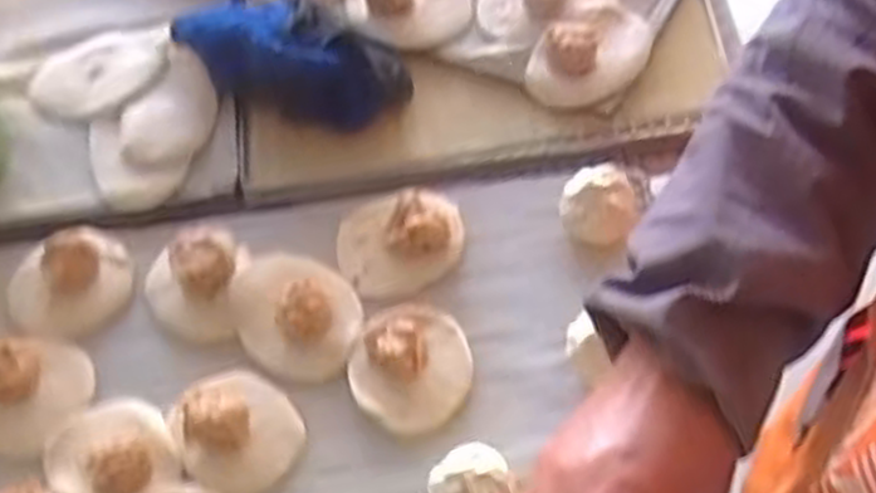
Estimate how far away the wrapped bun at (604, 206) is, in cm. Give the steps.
Edges: (603, 163), (602, 251)
Actual size ≈ 6.4 cm
Size in the image = √((603 - 602)² + (251 - 163)²) = 88 px
Focal length ≈ 980 px
Depth = focal length × actual size / size in the image = 980 × 6.4 / 88 = 71.3 cm
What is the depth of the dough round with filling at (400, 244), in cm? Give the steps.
Edges: (336, 244), (465, 244)
Actual size ≈ 9.5 cm
Size in the image = 465 - 336 = 129 px
Depth = focal length × actual size / size in the image = 980 × 9.5 / 129 = 72.2 cm
